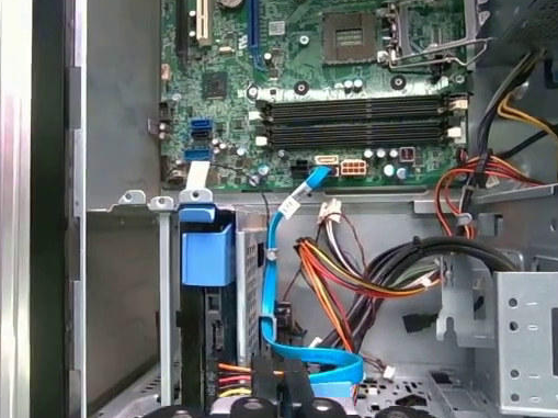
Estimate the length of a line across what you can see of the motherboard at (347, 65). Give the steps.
True span ≈ 24.2 cm
Endpoints: (161, 65), (466, 65)
Span in pixels = 466 − 161 = 305 px
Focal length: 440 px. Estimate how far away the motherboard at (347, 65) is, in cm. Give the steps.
Distance from the camera = focal length × true span ÷ span in pixels = 440 × 24.2 ÷ 305 = 34.9 cm
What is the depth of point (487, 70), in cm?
33.1
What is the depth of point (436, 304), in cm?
33.8
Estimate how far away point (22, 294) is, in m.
0.414
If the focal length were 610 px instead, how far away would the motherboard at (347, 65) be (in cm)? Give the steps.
Distance from the camera = focal length × true span ÷ span in pixels = 610 × 24.2 ÷ 305 = 48.4 cm
